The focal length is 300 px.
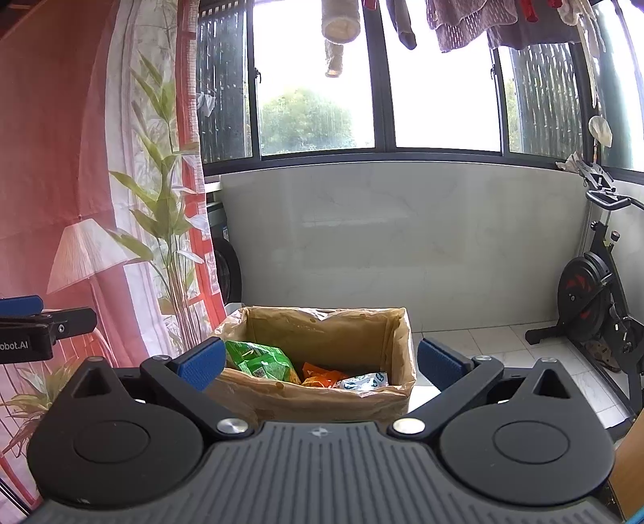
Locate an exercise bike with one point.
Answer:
[599,298]

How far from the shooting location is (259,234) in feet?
5.34

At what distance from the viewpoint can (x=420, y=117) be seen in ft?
4.80

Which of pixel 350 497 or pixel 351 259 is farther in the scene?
pixel 351 259

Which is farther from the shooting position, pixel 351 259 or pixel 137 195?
pixel 351 259

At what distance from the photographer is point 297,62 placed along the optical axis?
1427 millimetres

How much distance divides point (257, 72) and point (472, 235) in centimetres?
152.8

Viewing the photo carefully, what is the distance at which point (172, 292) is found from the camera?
30.53 inches

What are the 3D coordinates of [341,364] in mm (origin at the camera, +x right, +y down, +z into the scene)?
(39, 176, 518)

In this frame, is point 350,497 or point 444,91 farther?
point 444,91

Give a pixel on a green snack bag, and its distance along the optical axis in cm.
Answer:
(262, 361), 43.3 cm

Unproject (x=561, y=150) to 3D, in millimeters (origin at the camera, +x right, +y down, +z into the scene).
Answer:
(1562, -750, 1361)

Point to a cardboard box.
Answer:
(322, 399)

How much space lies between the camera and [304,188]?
1.52m

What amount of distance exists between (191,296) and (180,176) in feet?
1.19

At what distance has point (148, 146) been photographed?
2.118 ft

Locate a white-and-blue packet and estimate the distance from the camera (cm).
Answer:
(364, 381), 41.3 cm

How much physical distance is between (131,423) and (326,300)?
1.67 metres

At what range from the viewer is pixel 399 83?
1413 millimetres

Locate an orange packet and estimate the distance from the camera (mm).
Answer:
(322, 375), 460 mm

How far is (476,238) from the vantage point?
4.864 feet

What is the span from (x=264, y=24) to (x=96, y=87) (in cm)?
138.7
